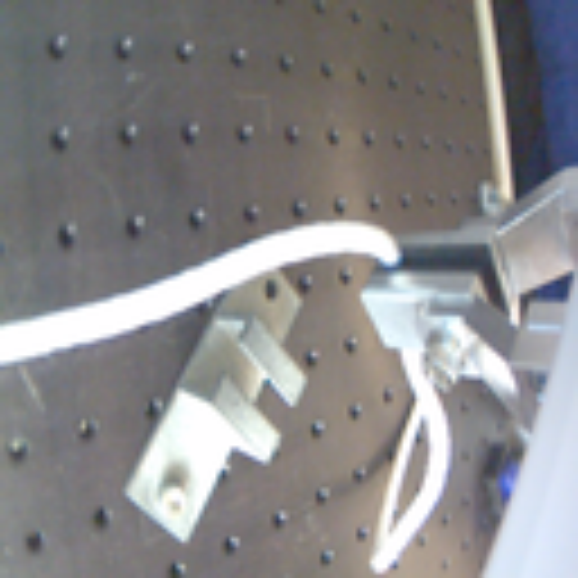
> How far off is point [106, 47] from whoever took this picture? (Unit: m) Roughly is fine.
I'd estimate 0.15 m.
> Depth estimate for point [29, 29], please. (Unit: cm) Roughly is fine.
Roughly 14 cm.
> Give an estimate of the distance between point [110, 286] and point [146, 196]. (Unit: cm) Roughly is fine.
Roughly 3 cm.
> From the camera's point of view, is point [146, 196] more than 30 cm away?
no
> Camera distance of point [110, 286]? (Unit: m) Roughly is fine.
Somewhere near 0.15 m.
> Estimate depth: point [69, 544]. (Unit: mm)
Approximately 143 mm.
